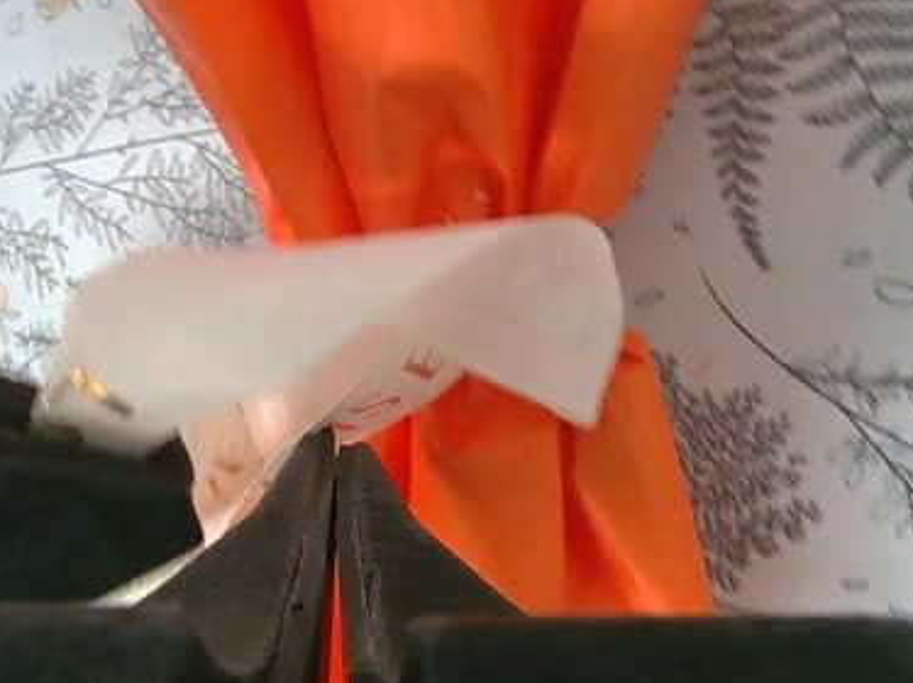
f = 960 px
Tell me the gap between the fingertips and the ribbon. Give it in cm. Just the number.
4.3
